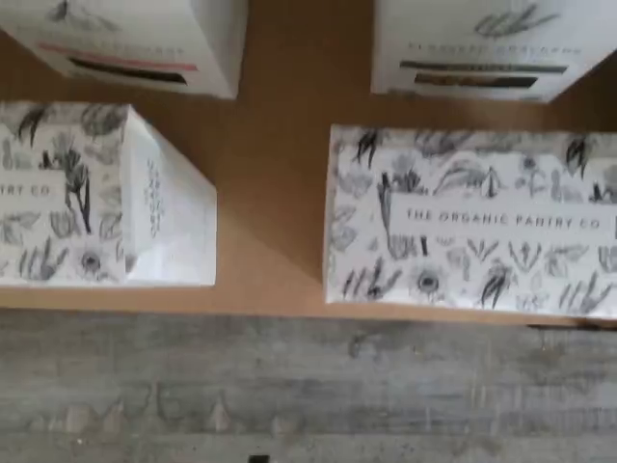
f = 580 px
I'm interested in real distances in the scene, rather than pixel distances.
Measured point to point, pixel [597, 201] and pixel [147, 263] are 165 mm apart.
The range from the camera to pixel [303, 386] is 451 mm.
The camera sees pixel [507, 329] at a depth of 457 mm.
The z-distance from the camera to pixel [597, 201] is 202 mm.
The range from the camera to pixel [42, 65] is 393 mm.
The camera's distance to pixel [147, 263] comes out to 223 mm.
